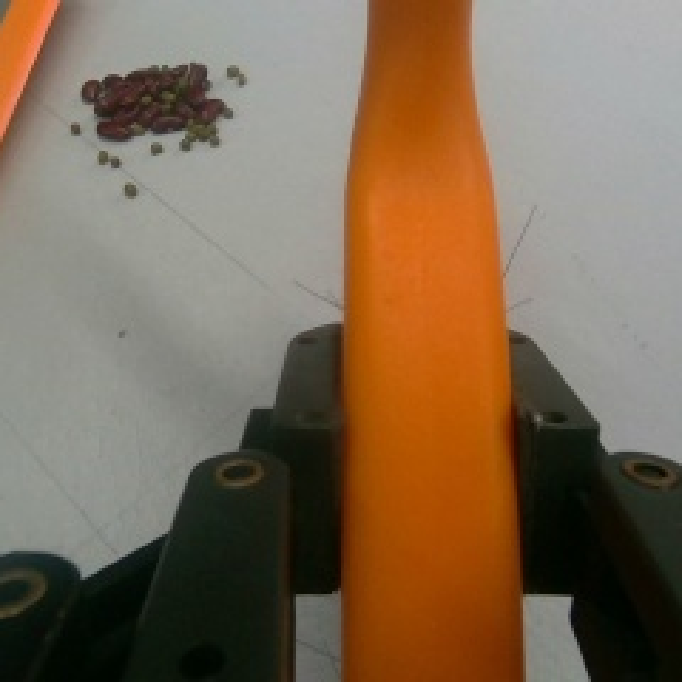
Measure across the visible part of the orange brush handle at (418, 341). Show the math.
Physical span ~ 2.3 cm
Edge pixels: (345, 341), (507, 341)
Span in pixels = 507 - 345 = 162 px
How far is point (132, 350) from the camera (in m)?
0.207
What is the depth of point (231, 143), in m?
0.259
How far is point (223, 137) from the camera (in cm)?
26.0
